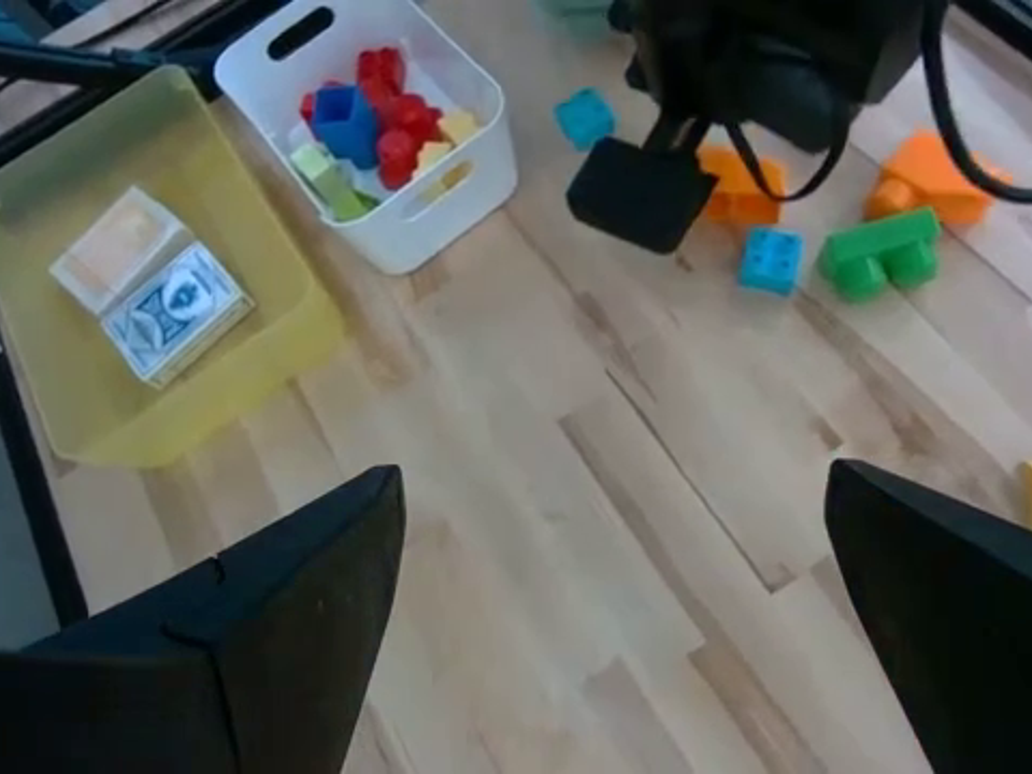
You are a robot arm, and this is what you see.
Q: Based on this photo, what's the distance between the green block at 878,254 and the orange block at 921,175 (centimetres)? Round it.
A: 6
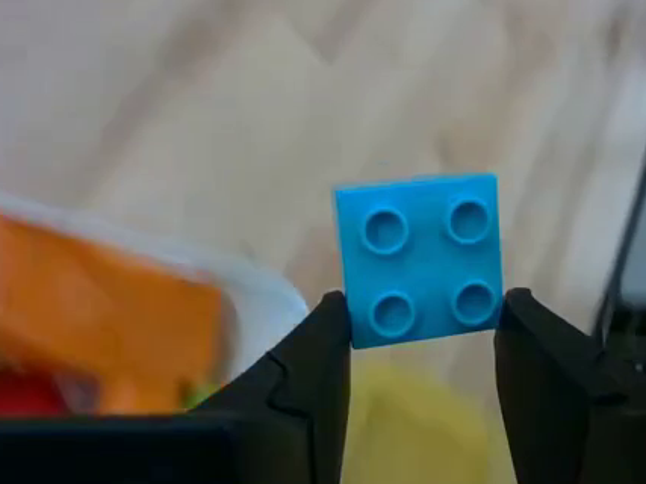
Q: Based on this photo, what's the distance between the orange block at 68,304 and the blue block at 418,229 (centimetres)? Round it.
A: 10
